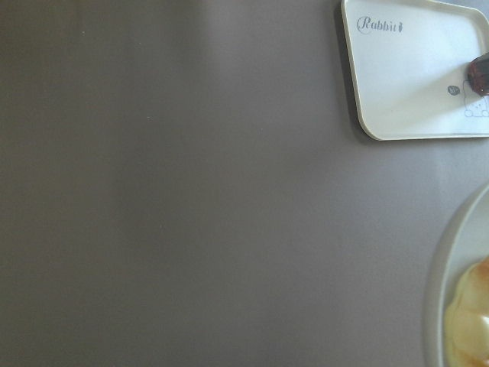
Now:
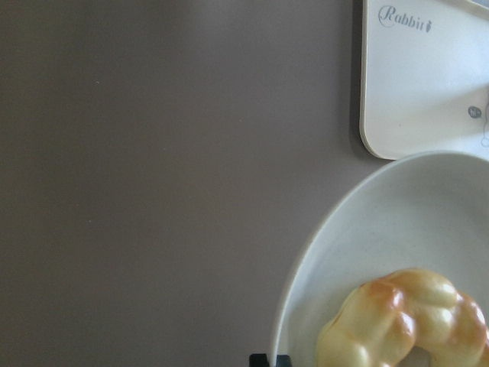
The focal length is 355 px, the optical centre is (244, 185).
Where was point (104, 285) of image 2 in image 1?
[204, 250]
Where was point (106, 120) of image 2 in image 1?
[169, 132]
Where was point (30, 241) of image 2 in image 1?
[146, 230]
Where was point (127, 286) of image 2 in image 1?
[220, 246]
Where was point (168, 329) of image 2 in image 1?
[257, 271]
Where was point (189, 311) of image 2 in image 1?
[268, 255]
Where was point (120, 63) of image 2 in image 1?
[166, 89]
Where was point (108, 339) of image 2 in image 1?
[218, 288]
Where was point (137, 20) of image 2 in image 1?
[168, 56]
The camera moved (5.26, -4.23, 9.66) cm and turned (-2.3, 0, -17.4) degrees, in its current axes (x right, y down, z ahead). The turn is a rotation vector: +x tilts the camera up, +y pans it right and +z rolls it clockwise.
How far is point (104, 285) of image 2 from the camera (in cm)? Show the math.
In image 1: (204, 250)
Lens distortion: small
Corrected for the turn = (204, 250) rotated by (2.3, 0, 17.4) degrees = (189, 221)
Disparity in x = 189 - 104 = 85 px
Pixels from centre = 189 - 244 = -55 px
Depth = (focal length * move right - pixels from centre * move ahead) / disparity = (355 * 5.26 - (-55) * 9.66) / 85 = (1867.3 - (-531.3)) / 85 = 2398.6 / 85 = 28.2 cm
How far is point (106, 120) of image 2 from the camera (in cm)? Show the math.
In image 1: (169, 132)
Lens distortion: small
Corrected for the turn = (169, 132) rotated by (2.3, 0, 17.4) degrees = (190, 97)
Disparity in x = 190 - 106 = 84 px
Pixels from centre = 190 - 244 = -54 px
Depth = (focal length * move right - pixels from centre * move ahead) / disparity = (355 * 5.26 - (-54) * 9.66) / 84 = (1867.3 - (-521.64)) / 84 = 2388.94 / 84 = 28.4 cm
